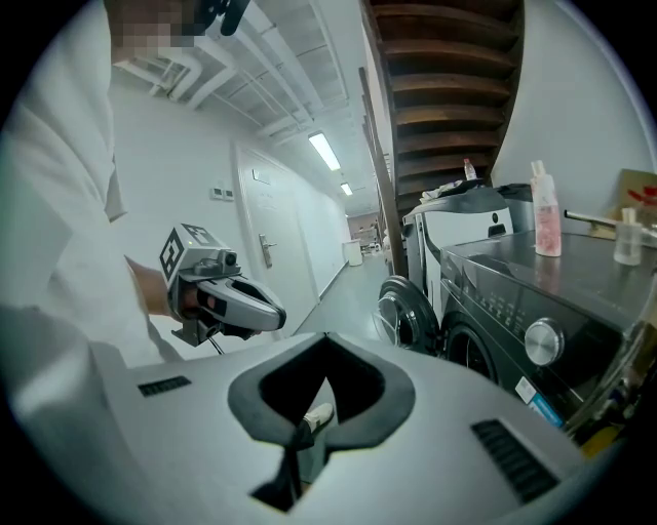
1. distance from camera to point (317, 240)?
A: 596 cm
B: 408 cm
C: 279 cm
C: 279 cm
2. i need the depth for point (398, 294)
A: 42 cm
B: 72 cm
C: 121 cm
B: 72 cm
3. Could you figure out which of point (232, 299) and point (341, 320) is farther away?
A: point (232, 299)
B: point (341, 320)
B: point (341, 320)
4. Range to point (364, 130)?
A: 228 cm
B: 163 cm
B: 163 cm
